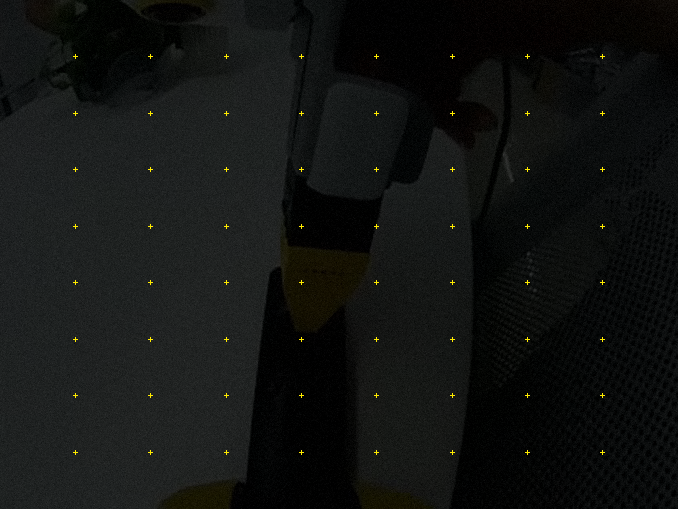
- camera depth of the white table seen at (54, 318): 0.15 m
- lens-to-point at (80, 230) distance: 0.21 m
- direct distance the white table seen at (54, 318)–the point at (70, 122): 0.45 m
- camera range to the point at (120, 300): 0.16 m
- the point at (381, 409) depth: 0.13 m
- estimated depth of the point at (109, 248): 0.19 m
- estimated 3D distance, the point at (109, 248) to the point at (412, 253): 0.20 m
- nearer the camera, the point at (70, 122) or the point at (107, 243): the point at (107, 243)
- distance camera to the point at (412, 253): 0.20 m
